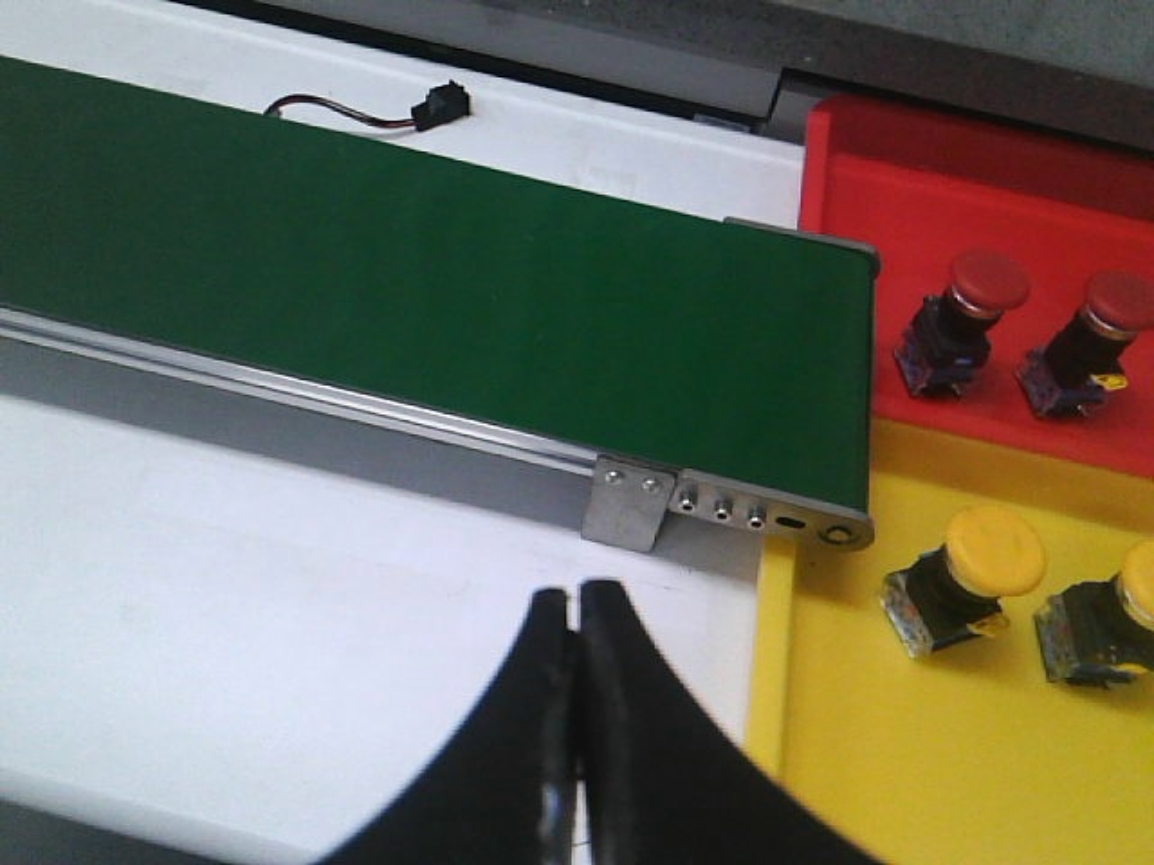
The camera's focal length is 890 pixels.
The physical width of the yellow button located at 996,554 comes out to 4 cm.
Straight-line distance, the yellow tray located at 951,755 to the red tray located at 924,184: 36 cm.
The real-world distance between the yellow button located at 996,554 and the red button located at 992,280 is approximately 15 cm.
